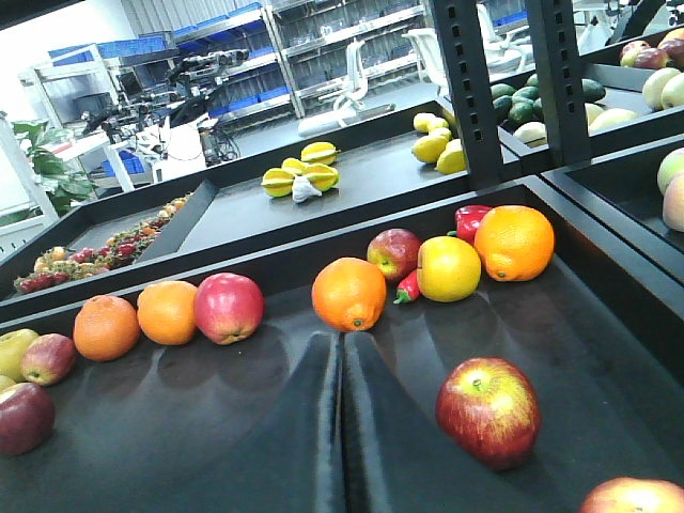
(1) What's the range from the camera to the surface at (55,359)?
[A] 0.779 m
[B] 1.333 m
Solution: [A]
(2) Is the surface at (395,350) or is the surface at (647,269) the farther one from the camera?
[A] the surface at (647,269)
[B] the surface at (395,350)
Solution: [B]
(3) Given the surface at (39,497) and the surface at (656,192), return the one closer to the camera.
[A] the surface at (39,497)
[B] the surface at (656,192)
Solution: [A]
